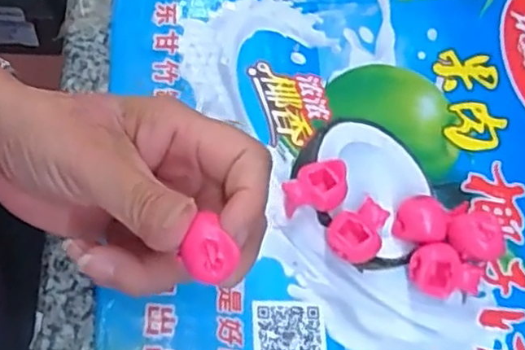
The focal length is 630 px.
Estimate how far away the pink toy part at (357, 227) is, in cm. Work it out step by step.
Edges: (378, 204), (339, 256)
Actual size ≈ 3.3 cm
Apparent size = √((378 − 339)² + (256 − 204)²) = 65 px
Distance from the camera = focal length × actual size ÷ apparent size = 630 × 3.3 ÷ 65 = 32.0 cm
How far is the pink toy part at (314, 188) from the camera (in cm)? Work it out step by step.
Edges: (282, 188), (347, 188)
Actual size ≈ 3.3 cm
Apparent size = 347 − 282 = 65 px
Distance from the camera = focal length × actual size ÷ apparent size = 630 × 3.3 ÷ 65 = 32.0 cm
